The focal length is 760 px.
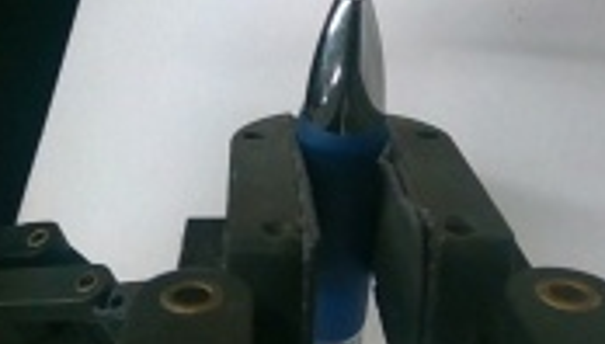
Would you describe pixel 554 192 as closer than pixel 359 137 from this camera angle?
No

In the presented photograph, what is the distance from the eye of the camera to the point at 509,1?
199 millimetres

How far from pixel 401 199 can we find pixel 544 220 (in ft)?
0.33

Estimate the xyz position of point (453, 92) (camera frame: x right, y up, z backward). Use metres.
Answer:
(0.041, 0.022, -0.208)

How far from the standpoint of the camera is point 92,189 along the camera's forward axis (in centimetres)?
41.5

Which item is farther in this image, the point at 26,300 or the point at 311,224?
the point at 26,300

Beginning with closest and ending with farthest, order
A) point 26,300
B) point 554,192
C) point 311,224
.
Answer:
1. point 311,224
2. point 26,300
3. point 554,192

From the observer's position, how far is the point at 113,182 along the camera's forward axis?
0.39 m

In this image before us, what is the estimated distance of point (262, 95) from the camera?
0.948 feet

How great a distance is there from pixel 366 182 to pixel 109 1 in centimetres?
39.7

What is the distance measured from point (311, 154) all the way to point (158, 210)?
0.25 m

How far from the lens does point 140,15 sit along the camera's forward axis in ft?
1.35

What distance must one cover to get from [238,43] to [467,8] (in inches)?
4.99

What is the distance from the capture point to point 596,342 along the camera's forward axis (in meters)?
0.07

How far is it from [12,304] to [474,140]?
4.69 inches

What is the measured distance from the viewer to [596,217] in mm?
167

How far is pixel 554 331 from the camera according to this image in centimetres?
6.8

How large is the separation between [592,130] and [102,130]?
0.30 metres

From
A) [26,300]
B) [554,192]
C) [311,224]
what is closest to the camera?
[311,224]

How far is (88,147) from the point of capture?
0.43 meters

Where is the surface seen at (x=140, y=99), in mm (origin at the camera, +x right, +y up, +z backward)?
(-84, 38, -386)

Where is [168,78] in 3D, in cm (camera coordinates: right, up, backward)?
(-6.5, 4.6, -36.2)
